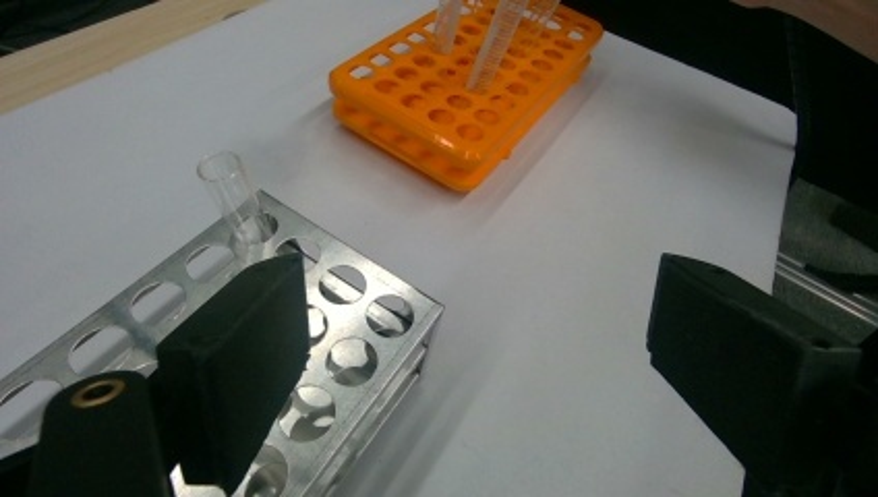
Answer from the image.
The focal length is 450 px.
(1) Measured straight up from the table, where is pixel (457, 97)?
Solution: 4.6 cm.
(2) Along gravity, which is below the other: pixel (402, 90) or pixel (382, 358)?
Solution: Pixel (402, 90).
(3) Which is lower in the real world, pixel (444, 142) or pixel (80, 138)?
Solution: Pixel (80, 138).
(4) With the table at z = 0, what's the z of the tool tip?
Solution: 14.1 cm.
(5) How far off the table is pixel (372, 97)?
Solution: 4.8 cm.
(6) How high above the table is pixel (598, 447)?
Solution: 0.0 cm.
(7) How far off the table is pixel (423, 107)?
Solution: 4.5 cm.
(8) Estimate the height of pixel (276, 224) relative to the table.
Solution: 6.9 cm.
